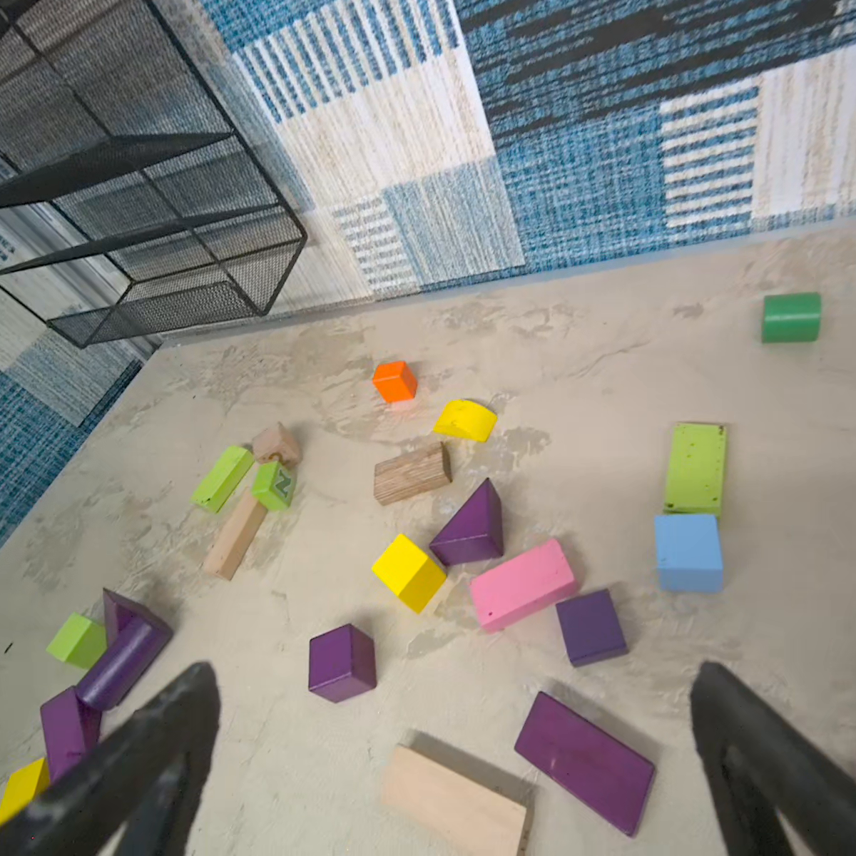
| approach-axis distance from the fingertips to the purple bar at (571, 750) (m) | 0.08 |
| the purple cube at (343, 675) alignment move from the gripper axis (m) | left by 0.07 / down by 0.16 |
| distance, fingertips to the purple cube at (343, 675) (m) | 0.21 |
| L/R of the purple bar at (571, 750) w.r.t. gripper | right |
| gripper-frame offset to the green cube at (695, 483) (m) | right by 0.14 / down by 0.07 / forward by 0.18 |
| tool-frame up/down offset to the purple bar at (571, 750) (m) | down by 0.14 |
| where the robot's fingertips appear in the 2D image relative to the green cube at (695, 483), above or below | below |
